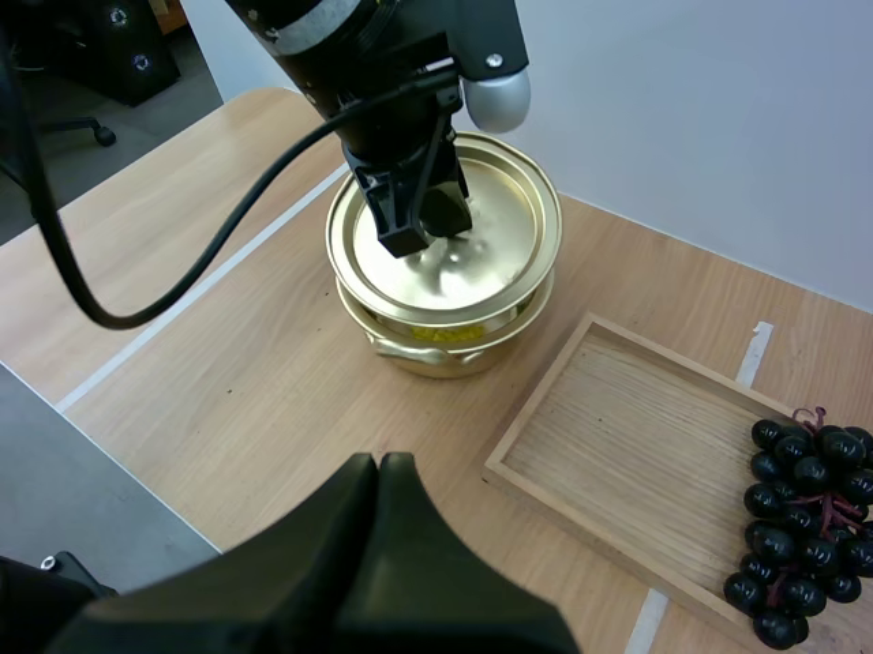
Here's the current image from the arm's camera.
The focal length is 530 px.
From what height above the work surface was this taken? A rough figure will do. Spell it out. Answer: Fourteen inches.
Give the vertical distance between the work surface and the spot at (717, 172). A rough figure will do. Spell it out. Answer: Three inches.
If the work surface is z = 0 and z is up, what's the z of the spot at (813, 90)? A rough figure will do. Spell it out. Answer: Six inches.
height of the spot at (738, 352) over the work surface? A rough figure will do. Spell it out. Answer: Zero inches.
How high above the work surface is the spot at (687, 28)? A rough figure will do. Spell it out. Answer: Seven inches.
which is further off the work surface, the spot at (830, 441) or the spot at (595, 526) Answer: The spot at (830, 441).
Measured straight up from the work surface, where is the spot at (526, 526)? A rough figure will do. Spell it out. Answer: Zero inches.
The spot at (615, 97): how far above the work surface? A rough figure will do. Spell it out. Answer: Five inches.
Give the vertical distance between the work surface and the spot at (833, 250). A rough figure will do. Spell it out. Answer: Two inches.
